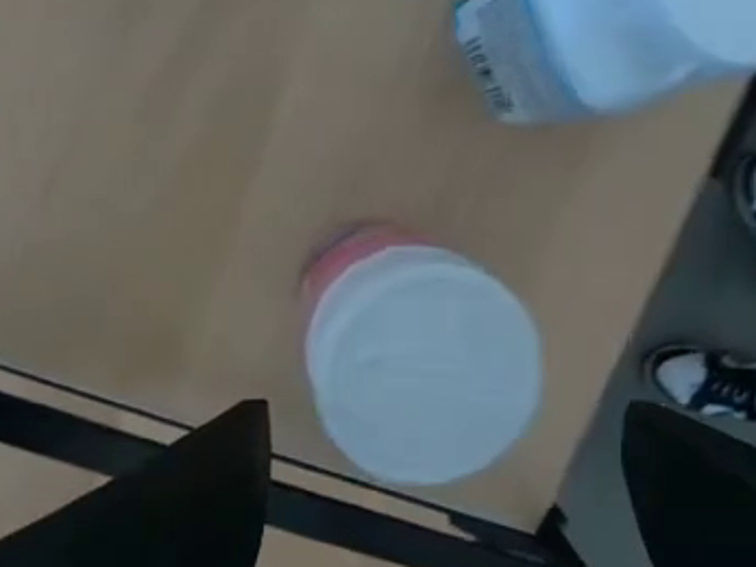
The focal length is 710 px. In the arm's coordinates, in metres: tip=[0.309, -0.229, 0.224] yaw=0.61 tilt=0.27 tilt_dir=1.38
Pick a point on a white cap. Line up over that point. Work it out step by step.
White cap: pixel (421, 330)
Going straight down, the gripper lands at: (442, 421)
Gap right in the picture ≈ -0.003 m
Gap up in the picture ≈ 0.014 m
Picture right, in the arm's axes = (cos(yaw), sin(yaw)) = (cos(0.61), sin(0.61)) = (0.820, 0.573)
Picture up, in the arm's axes = (-sin(yaw), cos(yaw)) = (-0.573, 0.820)
Move = gap right * picture right + gap up * picture up = -0.003 * (0.820, 0.573) + 0.014 * (-0.573, 0.820) = (-0.010, 0.010) m
New position = tip + move = (0.309, -0.229) + (-0.010, 0.010) = (0.299, -0.219) m
Length of the move = sqrt((-0.010)^2 + 0.010^2) = 0.014 m
Lined up before moving (within 0.02 m)? 0.014 < 0.02, so yes
